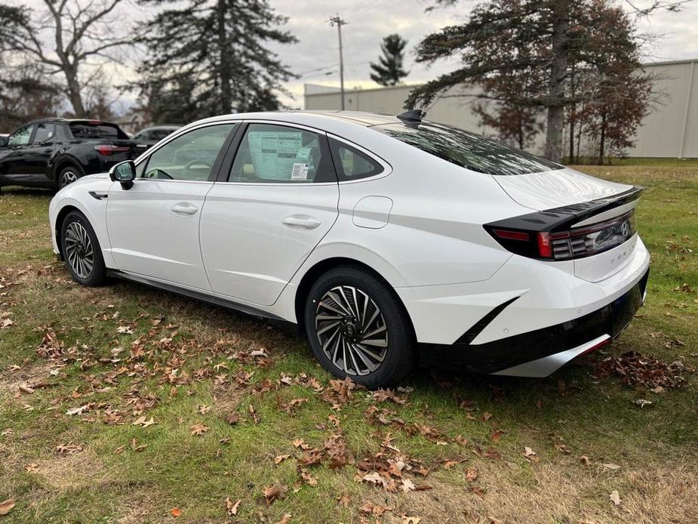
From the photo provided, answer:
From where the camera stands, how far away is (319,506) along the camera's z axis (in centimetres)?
237

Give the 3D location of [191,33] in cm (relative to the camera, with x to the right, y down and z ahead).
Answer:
(-782, -1132, 2706)

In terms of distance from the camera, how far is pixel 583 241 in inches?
106

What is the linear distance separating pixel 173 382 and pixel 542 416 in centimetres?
224

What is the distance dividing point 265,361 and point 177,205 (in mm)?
1327

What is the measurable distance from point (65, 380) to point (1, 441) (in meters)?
0.69

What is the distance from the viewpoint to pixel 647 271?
11.1ft

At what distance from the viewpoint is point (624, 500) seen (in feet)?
7.84

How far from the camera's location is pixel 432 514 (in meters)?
2.32

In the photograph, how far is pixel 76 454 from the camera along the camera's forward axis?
2.73 m

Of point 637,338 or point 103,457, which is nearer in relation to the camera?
point 103,457

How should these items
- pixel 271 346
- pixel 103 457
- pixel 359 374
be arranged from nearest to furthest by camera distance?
pixel 103 457, pixel 359 374, pixel 271 346

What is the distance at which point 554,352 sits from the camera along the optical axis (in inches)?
105

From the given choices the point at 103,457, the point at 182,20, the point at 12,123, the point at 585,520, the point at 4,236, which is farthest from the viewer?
the point at 12,123

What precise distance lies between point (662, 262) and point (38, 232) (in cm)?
808

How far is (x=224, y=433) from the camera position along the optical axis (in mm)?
2908

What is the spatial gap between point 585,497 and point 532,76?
13593 mm

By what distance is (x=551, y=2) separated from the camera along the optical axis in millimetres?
12227

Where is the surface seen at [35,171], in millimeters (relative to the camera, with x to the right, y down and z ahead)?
(-6184, -1781, 10773)

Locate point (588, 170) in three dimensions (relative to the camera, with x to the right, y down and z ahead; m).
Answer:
(8.38, -3.20, 19.05)

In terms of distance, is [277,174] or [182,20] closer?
[277,174]

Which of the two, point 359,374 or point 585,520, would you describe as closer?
point 585,520

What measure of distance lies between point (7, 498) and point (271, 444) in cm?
118
